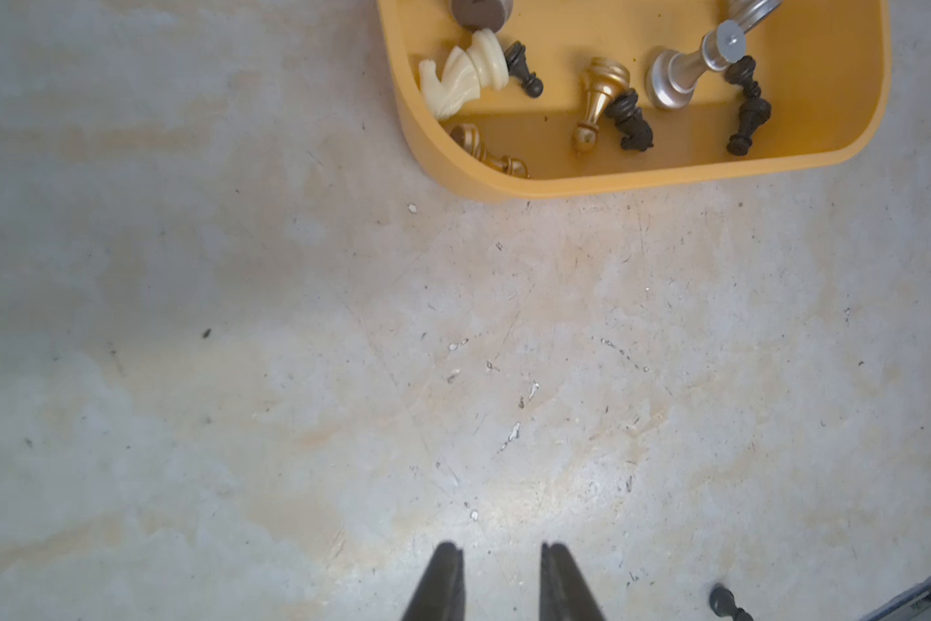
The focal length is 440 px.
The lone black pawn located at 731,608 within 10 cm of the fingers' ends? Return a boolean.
false
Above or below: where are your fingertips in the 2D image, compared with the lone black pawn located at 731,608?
above
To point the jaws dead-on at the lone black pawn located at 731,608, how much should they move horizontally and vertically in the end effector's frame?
14.5 cm to the right and 18.0 cm down
